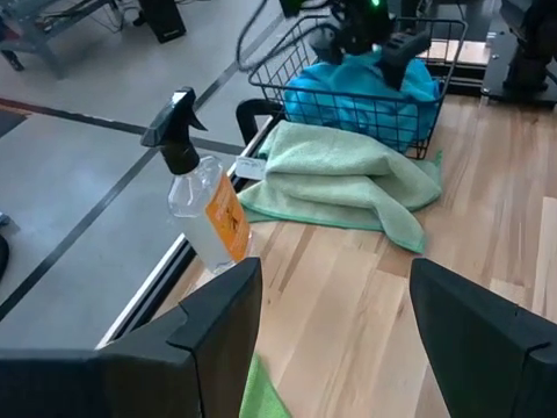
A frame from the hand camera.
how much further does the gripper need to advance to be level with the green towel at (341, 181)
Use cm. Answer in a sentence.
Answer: For the fingertips to be even with the green towel at (341, 181), the arm must advance 39.7 cm.
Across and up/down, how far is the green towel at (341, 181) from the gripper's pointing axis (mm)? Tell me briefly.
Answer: Shift 36 mm to the right and 80 mm down.
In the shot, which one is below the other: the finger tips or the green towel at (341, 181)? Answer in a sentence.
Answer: The finger tips appear below the green towel at (341, 181) in the shot.
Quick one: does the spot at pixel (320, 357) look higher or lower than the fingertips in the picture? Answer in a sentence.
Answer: The spot at pixel (320, 357) is lower in the picture.
